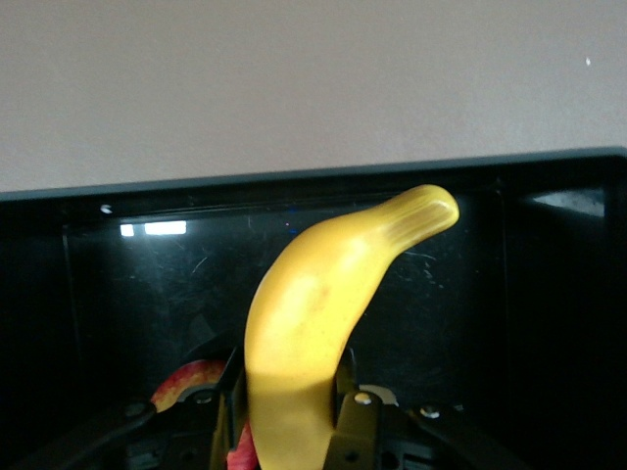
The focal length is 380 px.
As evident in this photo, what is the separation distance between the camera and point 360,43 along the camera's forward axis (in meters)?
0.25

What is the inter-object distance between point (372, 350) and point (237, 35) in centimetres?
23.0

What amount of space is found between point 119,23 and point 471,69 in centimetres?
23.6

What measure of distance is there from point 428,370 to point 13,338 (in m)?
0.25

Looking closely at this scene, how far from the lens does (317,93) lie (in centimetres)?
25.3

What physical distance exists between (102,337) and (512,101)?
32.4cm

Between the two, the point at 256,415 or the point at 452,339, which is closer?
the point at 256,415

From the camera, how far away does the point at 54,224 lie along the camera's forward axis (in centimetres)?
24.3

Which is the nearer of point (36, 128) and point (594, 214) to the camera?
point (594, 214)

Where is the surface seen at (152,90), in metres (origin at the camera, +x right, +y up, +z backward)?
(-0.109, 0.099, -0.250)

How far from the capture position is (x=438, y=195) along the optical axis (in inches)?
5.36

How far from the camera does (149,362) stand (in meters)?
0.26

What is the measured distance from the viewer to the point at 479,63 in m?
0.26

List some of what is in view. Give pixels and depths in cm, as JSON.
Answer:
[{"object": "yellow banana", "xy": [323, 294], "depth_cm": 13.1}, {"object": "box", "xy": [549, 255], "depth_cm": 22.3}]

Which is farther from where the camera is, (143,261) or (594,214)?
(143,261)

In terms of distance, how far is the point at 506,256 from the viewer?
26.0 cm

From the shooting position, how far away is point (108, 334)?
0.26 metres

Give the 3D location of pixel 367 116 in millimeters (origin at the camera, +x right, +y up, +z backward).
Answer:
(34, 83, -255)
